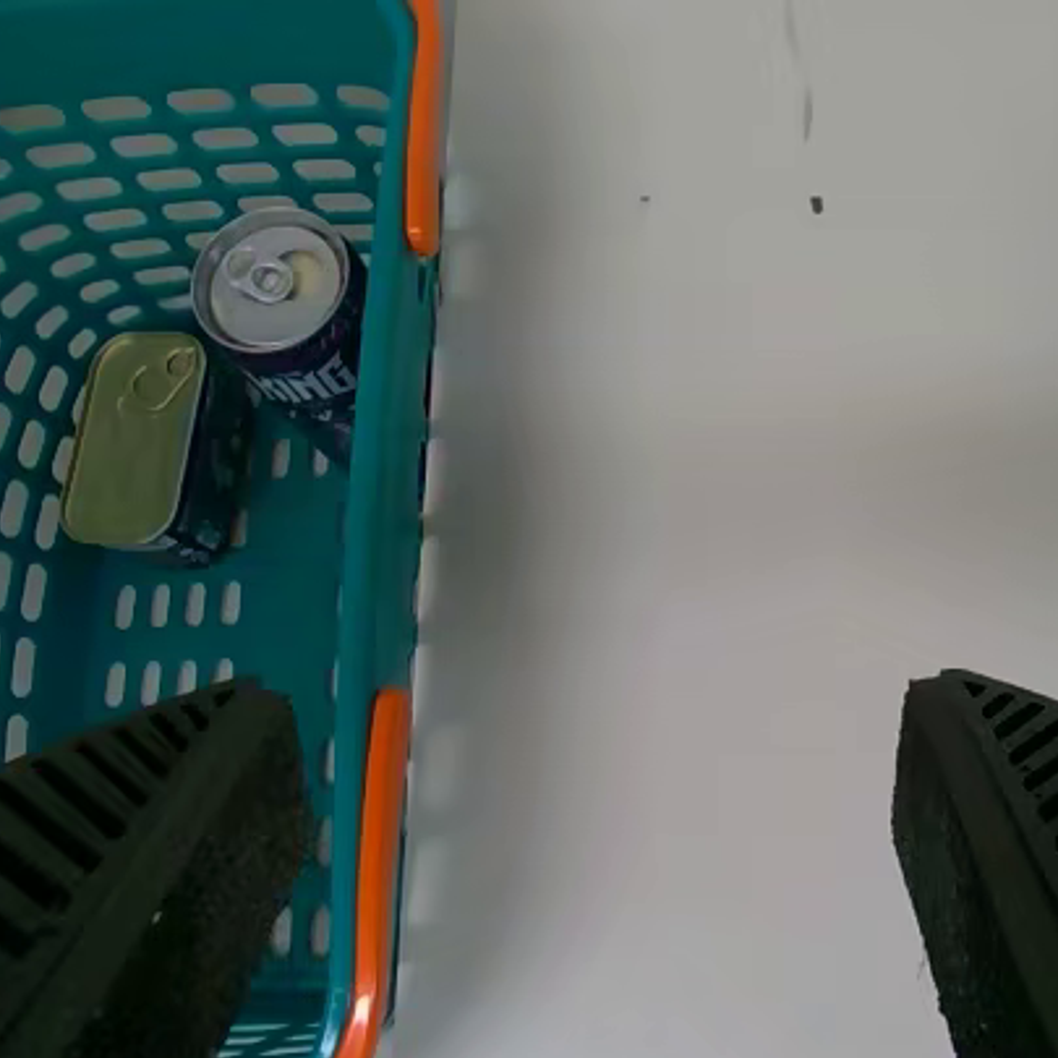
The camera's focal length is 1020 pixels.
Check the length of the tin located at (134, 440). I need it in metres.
Roughly 0.102m.
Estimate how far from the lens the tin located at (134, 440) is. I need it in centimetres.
The depth is 44.6cm.
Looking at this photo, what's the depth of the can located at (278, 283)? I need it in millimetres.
Roughly 336mm from the viewpoint.
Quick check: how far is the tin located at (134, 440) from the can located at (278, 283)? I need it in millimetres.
About 156mm.
